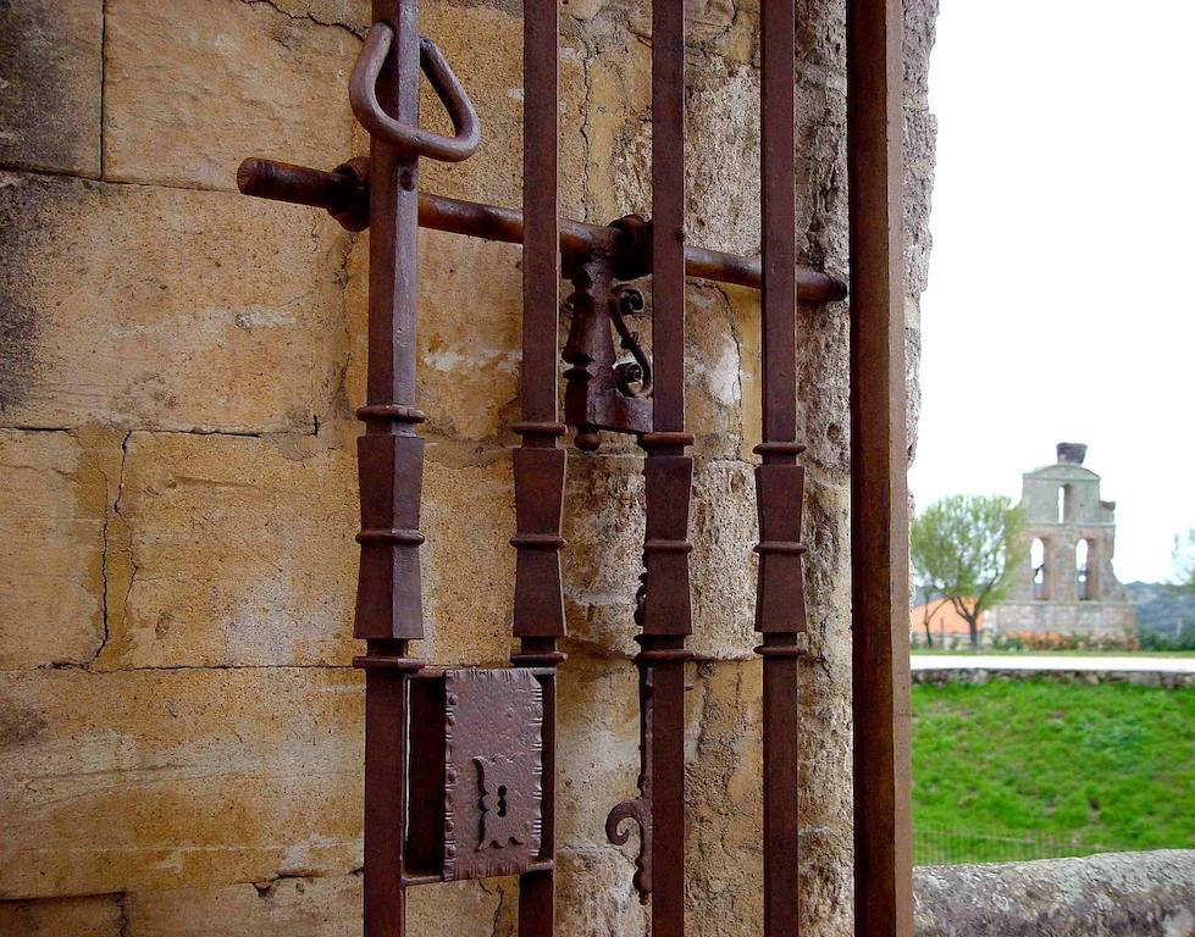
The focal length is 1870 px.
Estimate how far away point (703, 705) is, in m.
2.019
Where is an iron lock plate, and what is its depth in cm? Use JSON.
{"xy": [476, 772], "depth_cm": 170.7}
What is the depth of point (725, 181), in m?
2.074
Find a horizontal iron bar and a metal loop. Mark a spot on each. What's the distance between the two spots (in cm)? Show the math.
Horizontal iron bar: pixel (510, 226), depth ~ 185.3 cm
Metal loop: pixel (441, 88), depth ~ 173.2 cm
Difference in the image plane ~ 12.7 cm
Depth difference = 185.3 - 173.2 = 12.1 cm
Straight-line distance = sqrt(difference in the image plane**2 + depth difference**2) = sqrt(12.7**2 + 12.1**2) = 17.5 cm
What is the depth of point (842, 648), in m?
2.110
